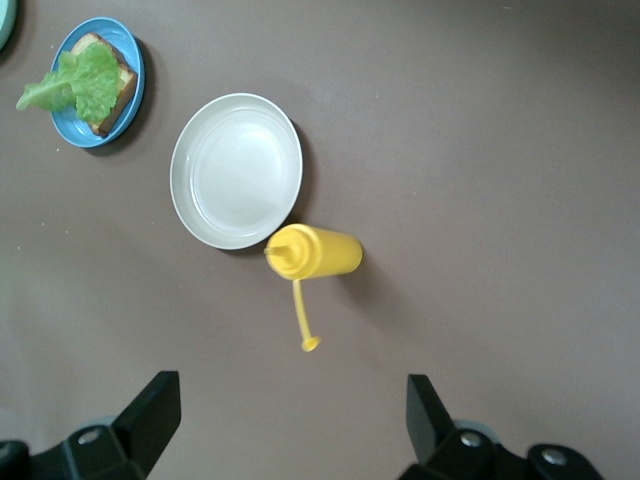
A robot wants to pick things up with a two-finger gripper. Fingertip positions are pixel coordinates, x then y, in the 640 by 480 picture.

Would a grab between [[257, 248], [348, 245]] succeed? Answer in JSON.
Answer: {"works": true}

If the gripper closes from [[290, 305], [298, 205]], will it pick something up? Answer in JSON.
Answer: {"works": true}

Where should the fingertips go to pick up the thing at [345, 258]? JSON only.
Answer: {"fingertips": [[281, 294], [324, 216]]}

